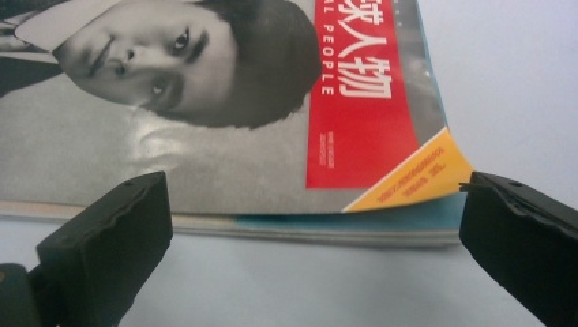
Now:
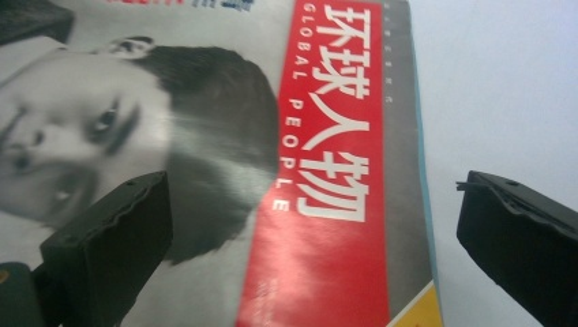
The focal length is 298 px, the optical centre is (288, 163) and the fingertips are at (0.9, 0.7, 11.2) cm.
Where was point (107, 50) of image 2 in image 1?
out of view
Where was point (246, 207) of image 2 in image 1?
[300, 93]
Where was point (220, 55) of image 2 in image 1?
out of view
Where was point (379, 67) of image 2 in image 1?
[389, 3]
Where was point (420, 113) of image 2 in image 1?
[424, 32]
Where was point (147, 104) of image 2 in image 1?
[212, 30]
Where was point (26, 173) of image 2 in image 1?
[125, 77]
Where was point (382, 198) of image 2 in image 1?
[402, 83]
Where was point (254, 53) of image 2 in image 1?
out of view
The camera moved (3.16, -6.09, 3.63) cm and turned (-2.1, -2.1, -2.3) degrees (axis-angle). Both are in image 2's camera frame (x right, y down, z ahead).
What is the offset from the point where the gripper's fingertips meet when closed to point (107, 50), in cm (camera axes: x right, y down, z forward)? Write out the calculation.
Same point in image 1: out of view, so can't triangulate
Depth ≈ 15.8 cm
Right of the camera = (x − centre x) × depth ÷ focal length = (107 − 288) × 15.8 ÷ 298 = -9.6 cm
Down from the camera = (y − centre y) × depth ÷ focal length = (50 − 163) × 15.8 ÷ 298 = -6.0 cm
From the fingertips = (right, down, depth) − fingertips = (-9.6, -6.0, 15.8) − (0.9, 0.7, 11.2) = (-10.5, -6.7, 4.6) cm
Between the fingers? no
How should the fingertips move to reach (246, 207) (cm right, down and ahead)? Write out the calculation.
Same point in image 1: (300, 93)
Lens distortion: small
Corrected for the turn = (300, 93) rotated by (2.1, 2.1, 2.3) degrees = (314, 82)
Disparity in y = 82 − 207 = -125 px
Pixels from centre = 82 − 163 = -81 px
Depth = (focal length × move down − pixels from centre × move ahead) ÷ disparity = (298 × (-6.09) − (-81) × 3.63) ÷ (-125) = (-1814.82 − (-294.03)) ÷ (-125) = -1520.79 ÷ (-125) = 12.2 cm
Right of the camera = (x − centre x) × depth ÷ focal length = (246 − 288) × 12.2 ÷ 298 = -1.7 cm
Down from the camera = (y − centre y) × depth ÷ focal length = (207 − 163) × 12.2 ÷ 298 = 1.8 cm
From the fingertips = (right, down, depth) − fingertips = (-1.7, 1.8, 12.2) − (0.9, 0.7, 11.2) = (-2.6, 1.1, 1.0) cm
Between the fingers? maybe
